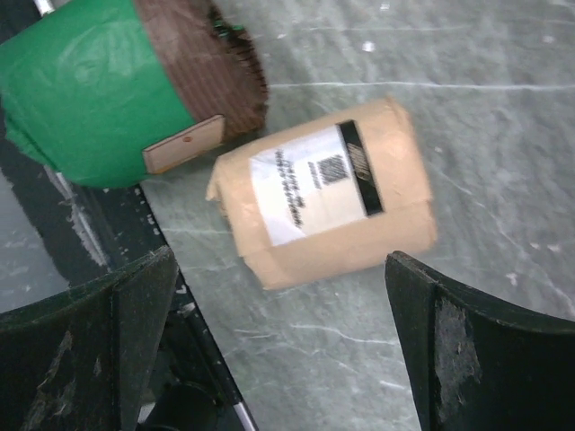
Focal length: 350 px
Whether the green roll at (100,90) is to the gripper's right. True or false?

false

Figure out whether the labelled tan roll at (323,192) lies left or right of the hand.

Pretty sure it's right.

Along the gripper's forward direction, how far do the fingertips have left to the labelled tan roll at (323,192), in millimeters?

Still 55 mm.

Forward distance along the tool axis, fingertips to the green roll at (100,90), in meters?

0.095 m ahead.

